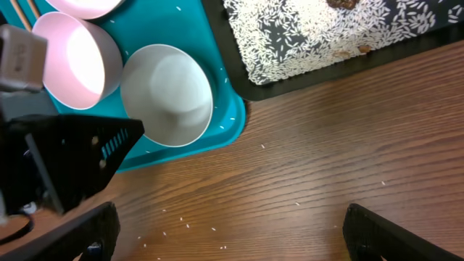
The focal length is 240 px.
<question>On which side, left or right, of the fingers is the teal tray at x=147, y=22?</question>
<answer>left</answer>
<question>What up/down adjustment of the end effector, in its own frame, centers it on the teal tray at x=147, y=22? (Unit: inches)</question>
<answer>2.8 up</answer>
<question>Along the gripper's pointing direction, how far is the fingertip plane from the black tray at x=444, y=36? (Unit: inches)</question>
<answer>5.9</answer>
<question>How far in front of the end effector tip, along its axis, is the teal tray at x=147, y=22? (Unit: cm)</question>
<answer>24.7</answer>
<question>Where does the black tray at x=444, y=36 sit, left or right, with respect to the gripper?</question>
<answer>right</answer>
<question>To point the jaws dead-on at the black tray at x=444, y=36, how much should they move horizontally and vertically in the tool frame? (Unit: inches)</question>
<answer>7.3 to the right and 2.4 up</answer>
